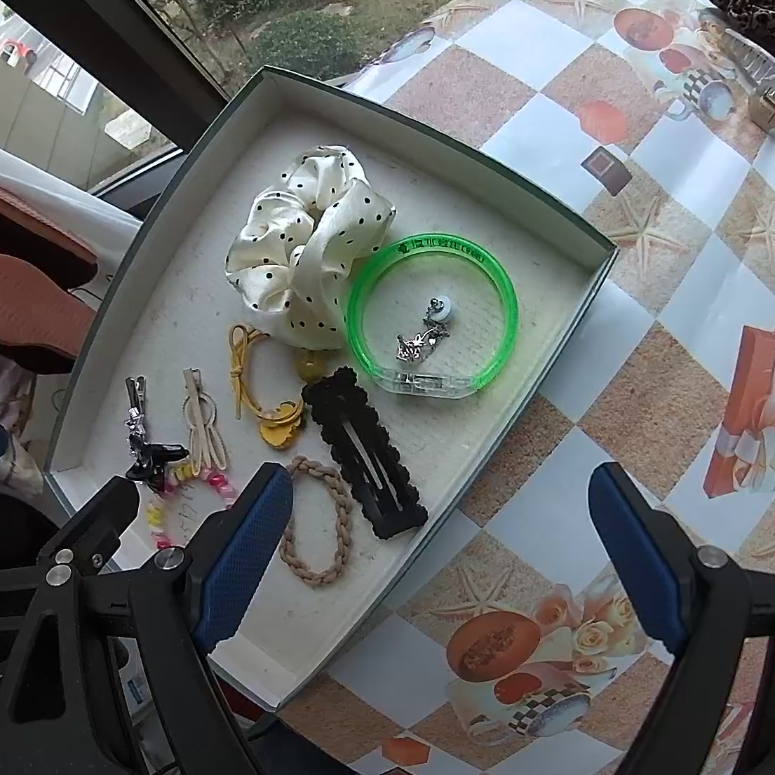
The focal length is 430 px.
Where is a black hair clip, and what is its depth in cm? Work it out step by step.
Pixel: (354, 432)
Edges: (325, 378), (404, 530)
Span in pixels = sqrt((404 - 325)**2 + (530 - 378)**2) = 171 px
Physical span ~ 7.9 cm
Depth = focal length * physical span / span in pixels = 430 * 7.9 / 171 = 19.9 cm
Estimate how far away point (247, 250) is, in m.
0.173
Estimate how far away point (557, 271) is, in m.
0.201
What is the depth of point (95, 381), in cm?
20.5
